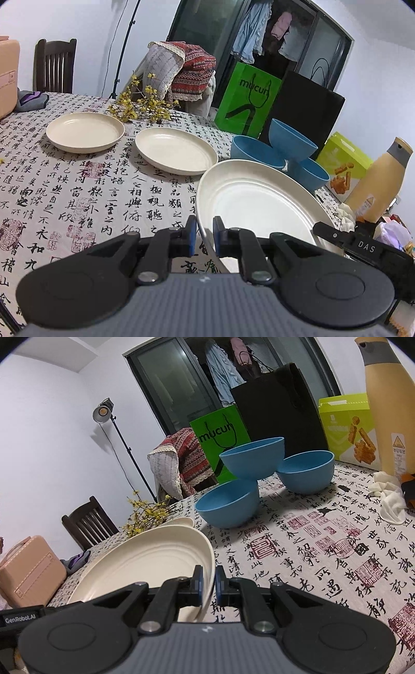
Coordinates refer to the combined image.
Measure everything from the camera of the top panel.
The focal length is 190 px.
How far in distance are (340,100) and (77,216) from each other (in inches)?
33.77

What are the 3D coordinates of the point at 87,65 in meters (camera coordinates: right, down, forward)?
(-1.018, -0.930, 1.263)

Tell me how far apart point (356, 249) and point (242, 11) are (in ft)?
7.882

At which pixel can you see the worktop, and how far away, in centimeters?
[77, 196], 26.5 centimeters

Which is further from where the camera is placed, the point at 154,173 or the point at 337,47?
the point at 337,47

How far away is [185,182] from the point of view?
0.398 meters

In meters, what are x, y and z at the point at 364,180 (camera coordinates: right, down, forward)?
(0.518, 0.026, 0.475)

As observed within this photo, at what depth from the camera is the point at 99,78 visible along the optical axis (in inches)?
61.16

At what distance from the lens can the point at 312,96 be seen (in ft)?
2.101

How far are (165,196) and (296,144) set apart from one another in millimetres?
337

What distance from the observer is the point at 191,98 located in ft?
3.925

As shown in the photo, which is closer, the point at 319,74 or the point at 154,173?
the point at 154,173

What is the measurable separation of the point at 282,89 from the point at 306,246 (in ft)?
2.474

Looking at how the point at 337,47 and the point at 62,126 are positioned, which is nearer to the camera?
the point at 62,126

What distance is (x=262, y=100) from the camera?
697mm

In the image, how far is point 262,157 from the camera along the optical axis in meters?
0.545

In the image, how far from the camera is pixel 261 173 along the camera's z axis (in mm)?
252

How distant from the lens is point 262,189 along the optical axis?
0.796 ft
